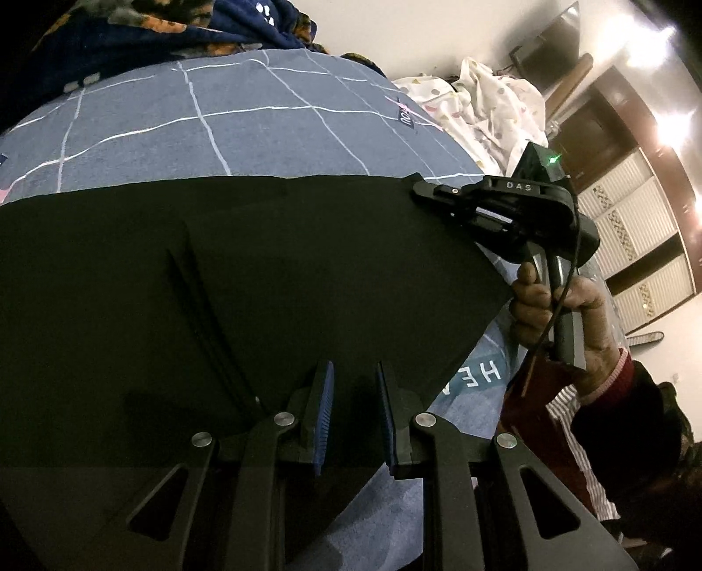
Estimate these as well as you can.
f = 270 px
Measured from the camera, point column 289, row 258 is 14 cm away.
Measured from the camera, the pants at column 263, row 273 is 13 cm away.
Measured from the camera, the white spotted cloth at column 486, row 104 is 69 cm away.
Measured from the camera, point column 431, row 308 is 18 cm away.
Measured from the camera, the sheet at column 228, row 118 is 18 cm away.
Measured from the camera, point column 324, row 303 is 14 cm away.
